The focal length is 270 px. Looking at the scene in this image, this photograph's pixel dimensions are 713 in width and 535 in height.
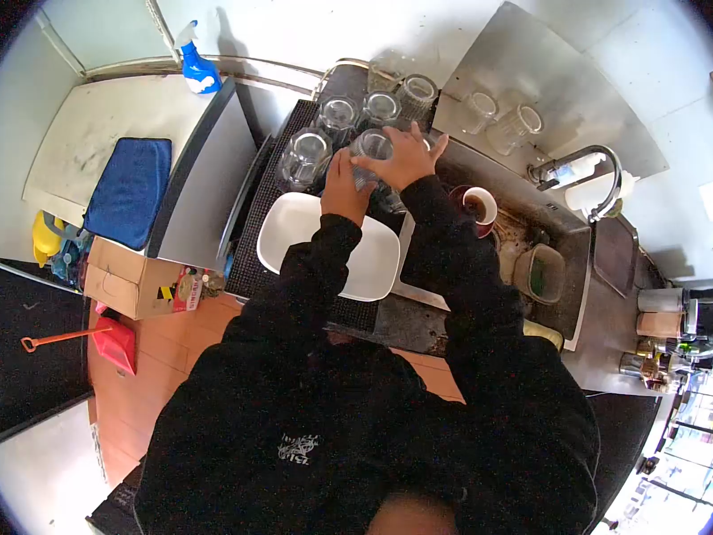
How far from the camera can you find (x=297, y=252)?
39.2 centimetres

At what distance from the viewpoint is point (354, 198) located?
402 millimetres

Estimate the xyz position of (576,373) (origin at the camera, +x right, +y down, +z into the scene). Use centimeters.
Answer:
(62.7, 29.6, 54.7)

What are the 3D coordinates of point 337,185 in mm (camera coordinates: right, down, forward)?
(-28, -123, 397)

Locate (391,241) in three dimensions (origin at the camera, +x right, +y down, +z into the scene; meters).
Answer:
(0.062, -0.046, 0.489)

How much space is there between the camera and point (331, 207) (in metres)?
0.41

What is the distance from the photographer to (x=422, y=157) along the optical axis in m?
0.36

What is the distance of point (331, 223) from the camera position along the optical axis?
1.318ft

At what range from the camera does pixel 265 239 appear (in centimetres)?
42.5

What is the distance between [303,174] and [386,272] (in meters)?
0.22

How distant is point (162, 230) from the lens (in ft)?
1.74

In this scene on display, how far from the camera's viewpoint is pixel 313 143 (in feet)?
1.35

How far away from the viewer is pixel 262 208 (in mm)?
477
